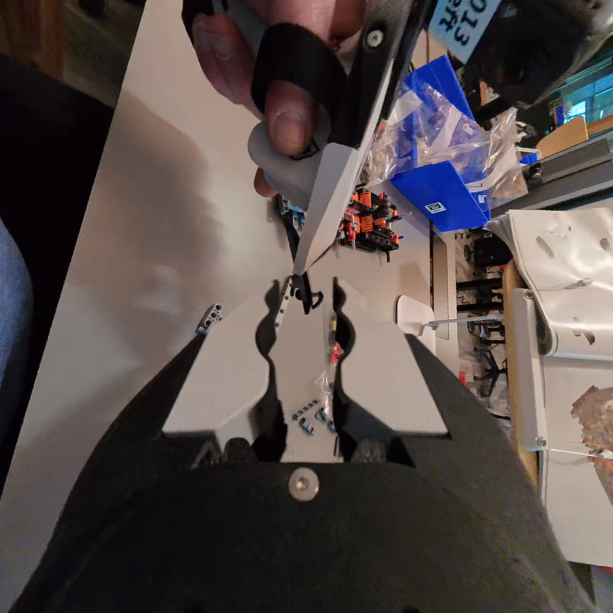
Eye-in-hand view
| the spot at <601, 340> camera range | 12.8 inches. |
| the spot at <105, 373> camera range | 6.8 inches. |
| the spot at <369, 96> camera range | 4.1 inches. |
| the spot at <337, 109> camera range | 4.6 inches. |
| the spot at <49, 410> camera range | 6.0 inches. |
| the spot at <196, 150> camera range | 9.1 inches. |
